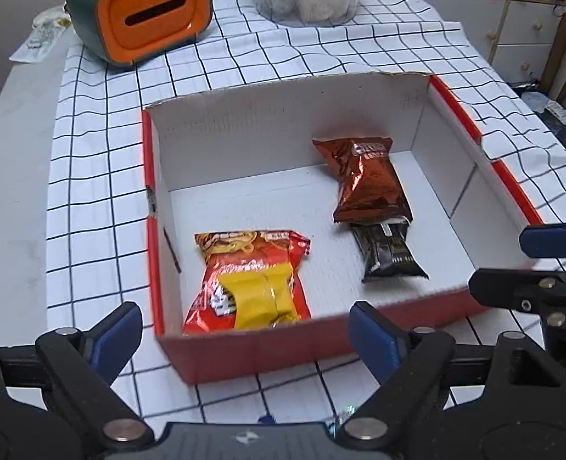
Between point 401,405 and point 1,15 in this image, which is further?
point 1,15

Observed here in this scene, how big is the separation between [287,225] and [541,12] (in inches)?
38.61

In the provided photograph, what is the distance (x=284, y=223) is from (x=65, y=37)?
575 millimetres

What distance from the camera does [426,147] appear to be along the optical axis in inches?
16.18

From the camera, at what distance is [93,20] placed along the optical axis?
45.2 cm

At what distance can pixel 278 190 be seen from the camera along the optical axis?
0.410m

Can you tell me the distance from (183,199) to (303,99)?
0.153 meters

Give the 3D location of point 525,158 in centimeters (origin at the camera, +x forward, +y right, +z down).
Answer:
(43.8, 30.1, -8.3)

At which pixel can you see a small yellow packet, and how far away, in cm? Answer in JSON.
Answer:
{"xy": [259, 298], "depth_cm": 28.8}

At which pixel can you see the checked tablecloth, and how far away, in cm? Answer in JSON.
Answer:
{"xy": [306, 48], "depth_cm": 57.4}

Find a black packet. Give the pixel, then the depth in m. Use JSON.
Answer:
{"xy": [391, 254], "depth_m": 0.333}

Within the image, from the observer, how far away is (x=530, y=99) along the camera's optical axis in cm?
95.9

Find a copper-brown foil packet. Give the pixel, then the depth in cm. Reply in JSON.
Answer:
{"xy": [366, 180], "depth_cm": 35.9}

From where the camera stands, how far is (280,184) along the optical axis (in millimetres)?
414

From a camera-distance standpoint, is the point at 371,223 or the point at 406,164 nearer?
the point at 371,223

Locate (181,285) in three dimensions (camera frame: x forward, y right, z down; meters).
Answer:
(0.347, -0.087, 0.049)

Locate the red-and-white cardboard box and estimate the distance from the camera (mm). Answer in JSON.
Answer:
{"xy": [448, 119], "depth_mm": 353}

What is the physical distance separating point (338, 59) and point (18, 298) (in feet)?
1.688

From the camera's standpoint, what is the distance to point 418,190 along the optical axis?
0.417 metres

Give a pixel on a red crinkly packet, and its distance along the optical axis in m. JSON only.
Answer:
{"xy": [245, 263], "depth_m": 0.317}

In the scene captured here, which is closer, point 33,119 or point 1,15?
point 33,119

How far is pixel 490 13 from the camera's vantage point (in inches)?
31.10

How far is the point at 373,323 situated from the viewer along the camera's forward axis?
0.119 m
